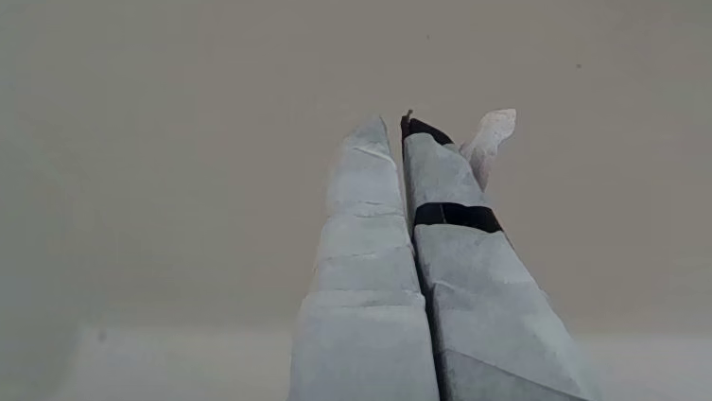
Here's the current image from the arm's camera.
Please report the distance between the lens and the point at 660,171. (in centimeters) 24.4 cm
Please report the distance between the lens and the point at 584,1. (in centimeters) 26.3 cm
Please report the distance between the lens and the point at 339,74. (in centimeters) 25.4 cm
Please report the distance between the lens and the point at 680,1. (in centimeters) 25.7 cm
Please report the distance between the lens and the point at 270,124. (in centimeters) 25.2 cm
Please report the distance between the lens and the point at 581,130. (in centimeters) 25.1 cm
